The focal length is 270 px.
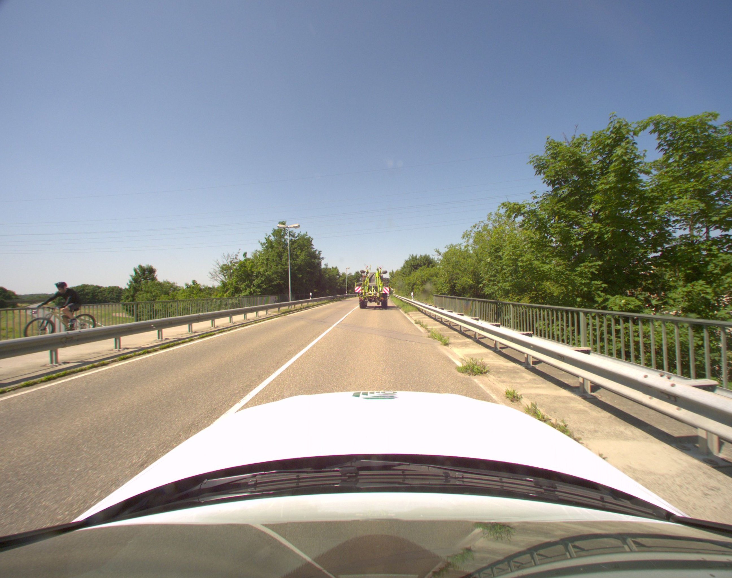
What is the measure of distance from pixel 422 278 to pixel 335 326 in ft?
79.5

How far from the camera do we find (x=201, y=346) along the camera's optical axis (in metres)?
7.46

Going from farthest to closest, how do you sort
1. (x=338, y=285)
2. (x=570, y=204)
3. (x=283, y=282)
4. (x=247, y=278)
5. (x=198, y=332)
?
(x=338, y=285)
(x=283, y=282)
(x=247, y=278)
(x=198, y=332)
(x=570, y=204)

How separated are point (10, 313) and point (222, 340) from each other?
6.04 metres

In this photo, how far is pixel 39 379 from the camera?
15.0ft

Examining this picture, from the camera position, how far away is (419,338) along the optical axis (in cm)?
837

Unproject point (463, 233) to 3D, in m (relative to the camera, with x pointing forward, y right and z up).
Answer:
(20.12, 6.79, 3.92)

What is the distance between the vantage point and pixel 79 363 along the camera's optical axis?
5.56 meters

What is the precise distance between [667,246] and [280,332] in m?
12.1

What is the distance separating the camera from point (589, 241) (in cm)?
720

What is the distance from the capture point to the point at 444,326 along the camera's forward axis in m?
10.2

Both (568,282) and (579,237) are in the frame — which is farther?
(579,237)

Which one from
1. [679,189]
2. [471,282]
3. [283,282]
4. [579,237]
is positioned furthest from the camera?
[283,282]

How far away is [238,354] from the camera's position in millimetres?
6534

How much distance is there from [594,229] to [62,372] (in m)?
11.3

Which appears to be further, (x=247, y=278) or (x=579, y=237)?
(x=247, y=278)

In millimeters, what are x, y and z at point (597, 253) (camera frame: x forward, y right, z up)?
(7314, 6049, 883)

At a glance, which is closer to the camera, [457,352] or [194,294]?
[457,352]

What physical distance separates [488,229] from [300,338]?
47.1 feet

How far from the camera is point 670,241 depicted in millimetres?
7676

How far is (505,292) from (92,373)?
10726 mm

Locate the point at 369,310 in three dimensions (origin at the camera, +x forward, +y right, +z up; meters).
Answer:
(20.05, -0.12, -1.69)

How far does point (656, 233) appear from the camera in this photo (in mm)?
7200
